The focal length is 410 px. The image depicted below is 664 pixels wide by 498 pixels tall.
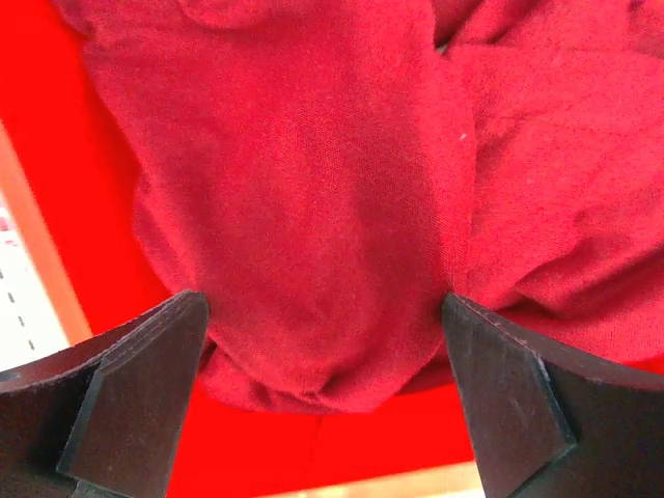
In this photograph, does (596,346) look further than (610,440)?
Yes

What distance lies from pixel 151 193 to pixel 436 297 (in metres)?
0.12

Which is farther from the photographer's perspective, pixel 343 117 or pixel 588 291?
pixel 588 291

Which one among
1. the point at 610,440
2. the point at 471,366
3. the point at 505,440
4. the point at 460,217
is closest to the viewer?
the point at 610,440

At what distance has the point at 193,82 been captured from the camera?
160 millimetres

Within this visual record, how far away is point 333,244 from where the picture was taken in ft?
0.51

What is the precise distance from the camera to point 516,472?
9.2 centimetres

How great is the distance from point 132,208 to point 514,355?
0.599 feet

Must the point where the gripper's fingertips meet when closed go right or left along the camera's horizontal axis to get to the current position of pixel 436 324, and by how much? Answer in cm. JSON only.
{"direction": "right", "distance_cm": 4.1}

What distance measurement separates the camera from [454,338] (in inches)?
5.39

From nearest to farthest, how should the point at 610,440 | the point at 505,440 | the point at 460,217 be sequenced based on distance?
the point at 610,440 → the point at 505,440 → the point at 460,217

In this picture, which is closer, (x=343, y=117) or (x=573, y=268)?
(x=343, y=117)

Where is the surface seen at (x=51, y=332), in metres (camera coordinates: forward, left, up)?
(0.249, 0.174, -0.050)

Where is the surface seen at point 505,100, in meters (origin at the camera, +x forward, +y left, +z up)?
(0.150, -0.064, 0.056)

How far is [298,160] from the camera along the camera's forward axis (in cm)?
14.9

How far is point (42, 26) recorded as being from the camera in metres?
0.17

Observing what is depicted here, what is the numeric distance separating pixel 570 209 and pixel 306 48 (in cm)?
12.2

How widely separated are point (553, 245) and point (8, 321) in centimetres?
30.8

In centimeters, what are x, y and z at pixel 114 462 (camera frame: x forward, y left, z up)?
(8.6, 4.6, -4.5)

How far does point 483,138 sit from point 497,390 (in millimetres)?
97

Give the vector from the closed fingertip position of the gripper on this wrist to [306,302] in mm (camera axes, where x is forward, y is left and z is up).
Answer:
(10, 7, -2)

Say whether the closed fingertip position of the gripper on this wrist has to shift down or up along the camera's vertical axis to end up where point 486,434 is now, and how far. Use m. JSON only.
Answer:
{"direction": "down", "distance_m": 0.032}

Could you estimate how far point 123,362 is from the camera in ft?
0.29

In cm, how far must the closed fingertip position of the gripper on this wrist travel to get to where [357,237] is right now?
2.7

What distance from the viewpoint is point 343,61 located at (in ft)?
0.45

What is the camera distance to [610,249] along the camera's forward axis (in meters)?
0.17

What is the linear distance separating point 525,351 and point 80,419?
3.57 inches
